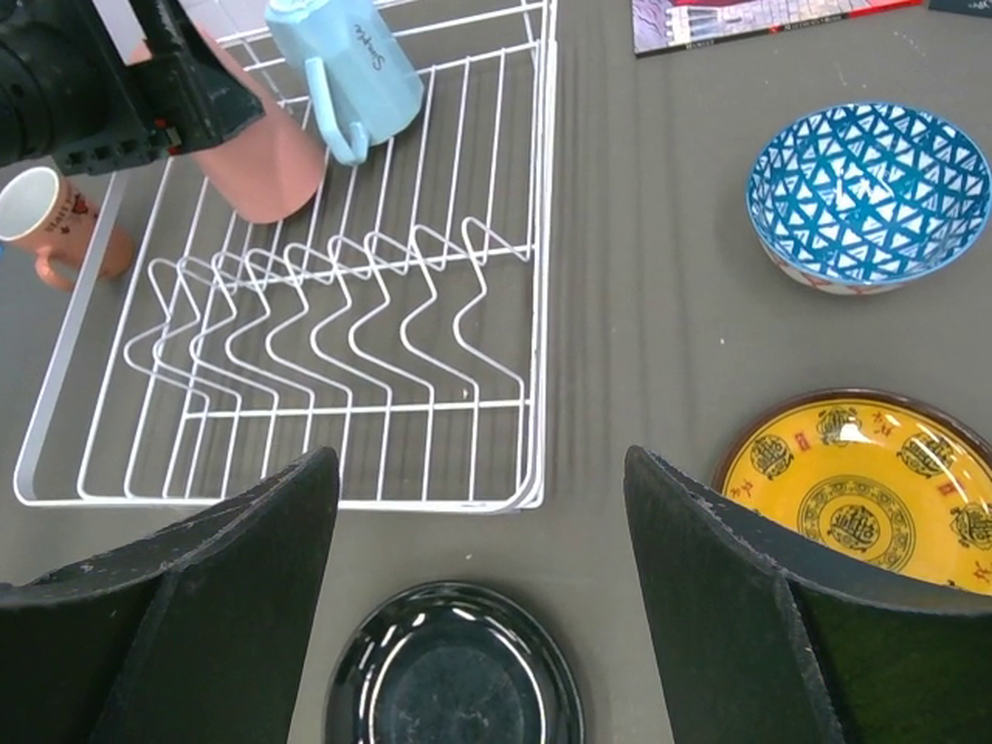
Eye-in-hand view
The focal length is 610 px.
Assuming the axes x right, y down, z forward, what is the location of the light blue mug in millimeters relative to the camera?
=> (-95, -212, 445)
